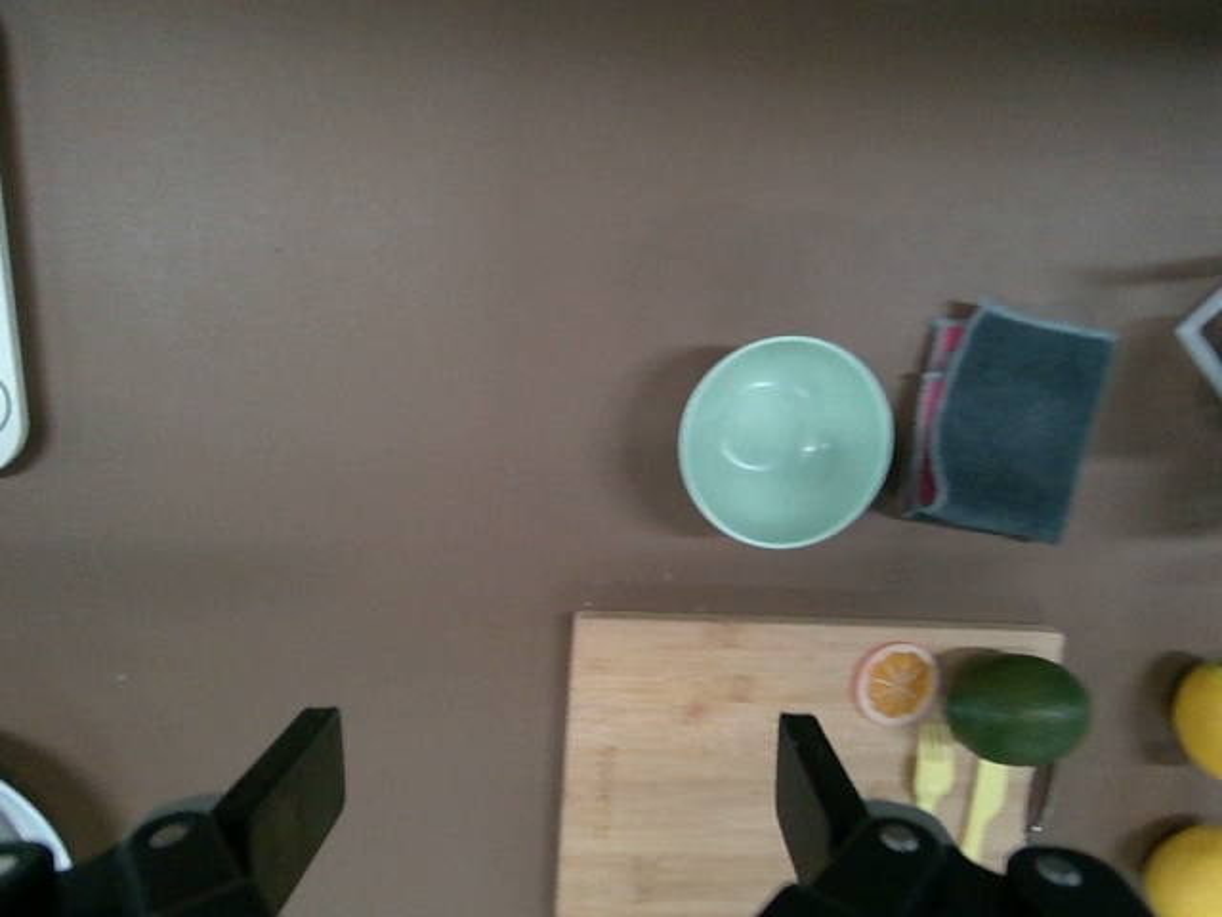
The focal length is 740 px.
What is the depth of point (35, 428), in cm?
42.9
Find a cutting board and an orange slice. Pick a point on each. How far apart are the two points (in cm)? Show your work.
Cutting board: at (676, 696), depth ≈ 47.6 cm
Orange slice: at (898, 679), depth ≈ 48.3 cm
Offset across the image ≈ 14.7 cm
Depth offset = 48.3 - 47.6 = 0.7 cm
Distance = sqrt(offset across the image^2 + depth offset^2) = sqrt(14.7^2 + 0.7^2) = 14.7 cm
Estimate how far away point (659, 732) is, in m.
0.479
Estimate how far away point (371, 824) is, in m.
0.489
